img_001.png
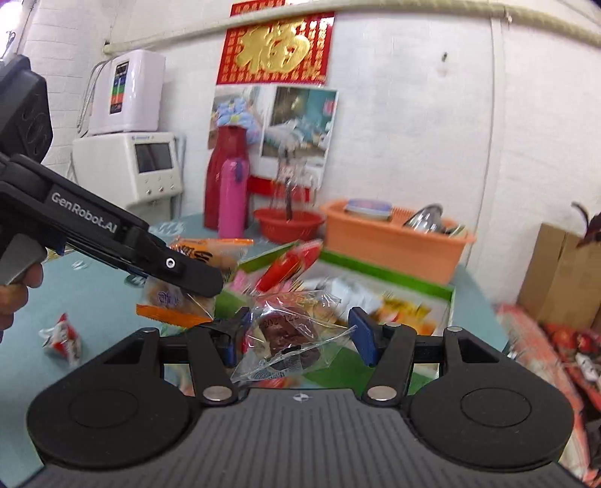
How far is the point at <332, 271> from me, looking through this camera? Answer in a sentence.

The point at <332, 271> sits about 44.2 centimeters away.

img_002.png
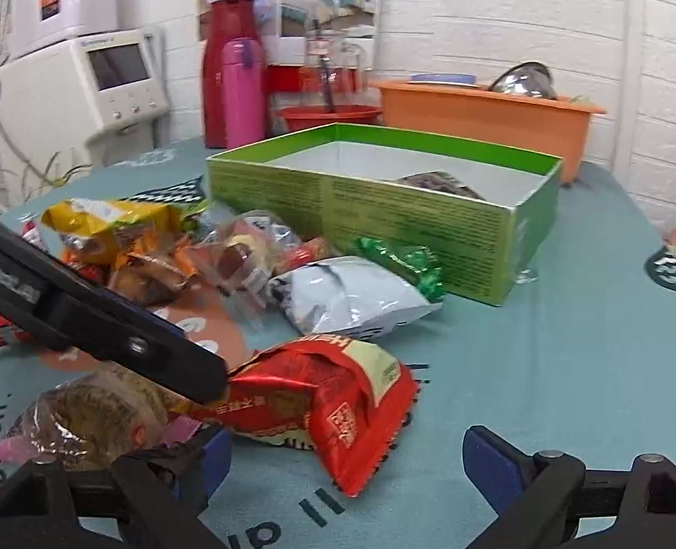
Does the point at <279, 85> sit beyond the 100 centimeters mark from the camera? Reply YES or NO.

NO

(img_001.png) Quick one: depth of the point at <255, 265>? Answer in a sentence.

It's about 38.8 centimeters away.

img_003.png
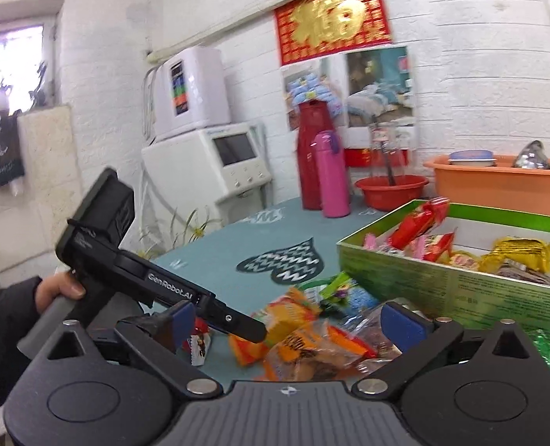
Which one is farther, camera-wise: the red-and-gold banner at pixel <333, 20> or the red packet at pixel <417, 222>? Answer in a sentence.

I'd go with the red-and-gold banner.

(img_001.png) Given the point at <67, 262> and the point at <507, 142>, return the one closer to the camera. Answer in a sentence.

The closer one is the point at <67, 262>.

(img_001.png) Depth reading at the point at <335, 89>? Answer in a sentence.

Its depth is about 63.8 centimeters.

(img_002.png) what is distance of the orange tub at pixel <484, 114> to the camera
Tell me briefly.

About 51.2 centimeters.

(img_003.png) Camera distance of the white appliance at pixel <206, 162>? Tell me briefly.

Roughly 78.9 centimeters.

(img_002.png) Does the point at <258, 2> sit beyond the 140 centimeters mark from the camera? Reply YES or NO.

NO

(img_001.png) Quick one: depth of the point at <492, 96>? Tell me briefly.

Maybe 51.9 centimeters.

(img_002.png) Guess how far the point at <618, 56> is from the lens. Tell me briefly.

Close to 60.3 centimeters.

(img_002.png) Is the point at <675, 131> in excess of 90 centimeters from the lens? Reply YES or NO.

NO

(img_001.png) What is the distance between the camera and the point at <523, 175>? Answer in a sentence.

The depth is 54.6 centimeters.

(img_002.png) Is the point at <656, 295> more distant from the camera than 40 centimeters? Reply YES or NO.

NO

